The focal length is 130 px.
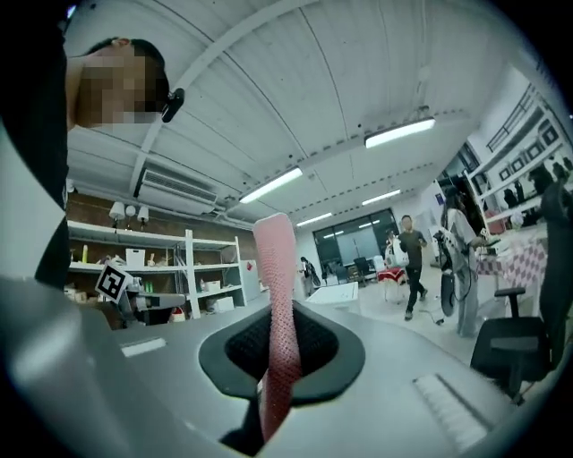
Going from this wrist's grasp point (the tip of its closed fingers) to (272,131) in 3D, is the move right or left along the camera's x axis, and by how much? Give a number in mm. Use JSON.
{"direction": "left", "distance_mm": 180}

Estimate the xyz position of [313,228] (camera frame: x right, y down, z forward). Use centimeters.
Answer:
(114.6, -16.0, 565.0)

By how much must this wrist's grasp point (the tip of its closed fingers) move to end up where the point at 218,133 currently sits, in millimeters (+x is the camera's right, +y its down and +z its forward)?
(-853, -1291, 1258)

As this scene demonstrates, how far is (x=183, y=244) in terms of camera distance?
1.983m

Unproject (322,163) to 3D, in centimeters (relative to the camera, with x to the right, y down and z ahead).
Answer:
(58.5, -112.5, 201.7)

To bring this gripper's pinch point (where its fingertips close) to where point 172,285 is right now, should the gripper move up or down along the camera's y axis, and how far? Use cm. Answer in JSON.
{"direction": "down", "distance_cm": 86.7}

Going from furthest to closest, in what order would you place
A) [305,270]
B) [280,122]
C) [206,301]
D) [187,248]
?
1. [305,270]
2. [206,301]
3. [187,248]
4. [280,122]

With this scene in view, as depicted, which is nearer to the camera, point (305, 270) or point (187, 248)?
point (187, 248)

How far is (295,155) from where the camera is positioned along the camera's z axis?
202.7 cm

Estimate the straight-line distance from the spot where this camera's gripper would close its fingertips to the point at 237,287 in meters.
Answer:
2.622

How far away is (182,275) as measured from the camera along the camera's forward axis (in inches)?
79.47

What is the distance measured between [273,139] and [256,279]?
2.730m

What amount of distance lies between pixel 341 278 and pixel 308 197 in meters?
3.080

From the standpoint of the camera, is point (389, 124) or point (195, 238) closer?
point (389, 124)

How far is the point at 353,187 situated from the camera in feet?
11.137

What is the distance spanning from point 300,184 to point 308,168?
2.587 ft

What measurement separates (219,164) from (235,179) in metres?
0.467

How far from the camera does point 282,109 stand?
1.256m

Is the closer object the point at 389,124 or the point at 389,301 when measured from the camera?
the point at 389,124

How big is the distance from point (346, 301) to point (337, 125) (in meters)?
2.228

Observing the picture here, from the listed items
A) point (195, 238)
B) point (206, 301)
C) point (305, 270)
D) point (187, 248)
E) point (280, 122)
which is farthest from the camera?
point (305, 270)

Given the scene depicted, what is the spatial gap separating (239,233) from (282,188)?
1813mm

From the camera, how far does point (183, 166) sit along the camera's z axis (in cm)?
162.3

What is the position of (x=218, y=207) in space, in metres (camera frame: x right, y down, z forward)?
(-1.457, -0.525, 2.702)

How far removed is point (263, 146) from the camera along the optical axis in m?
1.747

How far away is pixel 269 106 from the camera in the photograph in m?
1.194

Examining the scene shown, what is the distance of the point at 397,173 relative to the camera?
292.3cm
